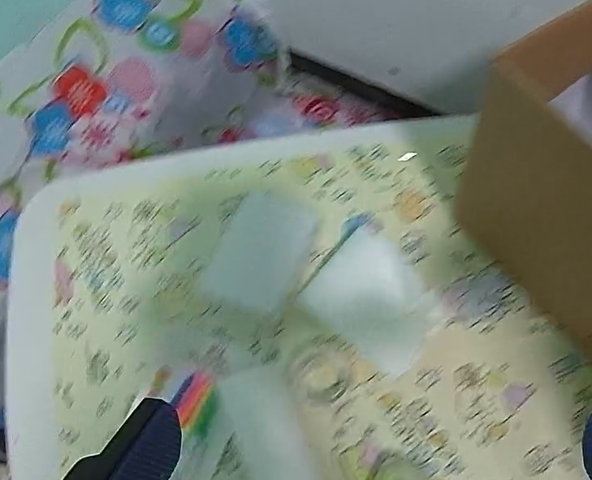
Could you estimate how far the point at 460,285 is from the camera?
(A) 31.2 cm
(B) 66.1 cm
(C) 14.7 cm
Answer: (A) 31.2 cm
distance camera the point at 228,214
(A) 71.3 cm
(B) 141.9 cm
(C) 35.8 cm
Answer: (C) 35.8 cm
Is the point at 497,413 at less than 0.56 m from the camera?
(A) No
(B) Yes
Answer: (B) Yes
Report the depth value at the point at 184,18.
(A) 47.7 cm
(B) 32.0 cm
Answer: (A) 47.7 cm
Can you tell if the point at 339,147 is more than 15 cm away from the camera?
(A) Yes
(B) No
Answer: (A) Yes
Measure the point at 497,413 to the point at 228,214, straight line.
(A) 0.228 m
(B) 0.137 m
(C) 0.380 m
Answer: (A) 0.228 m
